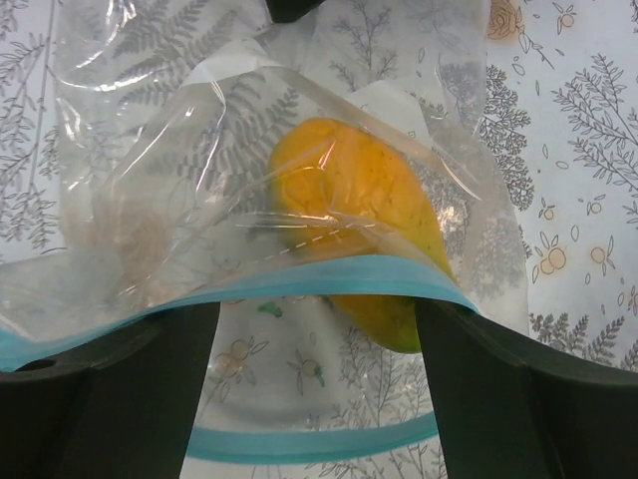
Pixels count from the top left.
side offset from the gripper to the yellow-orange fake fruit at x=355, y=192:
right 16 millimetres
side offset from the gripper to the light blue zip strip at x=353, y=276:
right 13 millimetres
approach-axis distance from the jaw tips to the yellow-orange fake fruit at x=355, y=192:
36 millimetres
